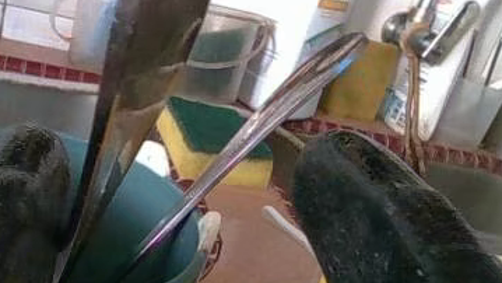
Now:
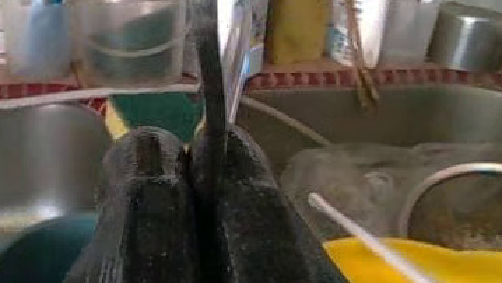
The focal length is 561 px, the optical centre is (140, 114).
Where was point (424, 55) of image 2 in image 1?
[479, 141]
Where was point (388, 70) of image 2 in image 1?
[440, 146]
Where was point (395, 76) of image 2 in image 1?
[446, 154]
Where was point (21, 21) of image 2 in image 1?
[94, 12]
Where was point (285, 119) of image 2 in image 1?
hidden
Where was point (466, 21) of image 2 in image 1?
out of view
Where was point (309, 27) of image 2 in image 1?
[370, 85]
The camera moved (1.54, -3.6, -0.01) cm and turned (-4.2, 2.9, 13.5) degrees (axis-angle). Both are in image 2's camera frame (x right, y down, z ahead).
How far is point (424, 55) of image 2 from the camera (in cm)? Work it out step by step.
Same point in image 1: (479, 141)
Lens distortion: too large to triangulate
Estimated depth ≈ 67.5 cm
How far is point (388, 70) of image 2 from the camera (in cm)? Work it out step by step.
Same point in image 1: (440, 146)
Lens distortion: small
Corrected for the turn = (440, 146) rotated by (4.2, -2.9, -13.5) degrees = (400, 39)
Shift in y = 39 − 70 = -31 px
Pixels from centre = 39 − 114 = -75 px
Depth = (focal length × move down − pixels from centre × move ahead) / shift = (561 × (-3.6) − (-75) × (-0.01)) / (-31) = (-2019.6 − 0.75) / (-31) = -2020.35 / (-31) = 65.2 cm
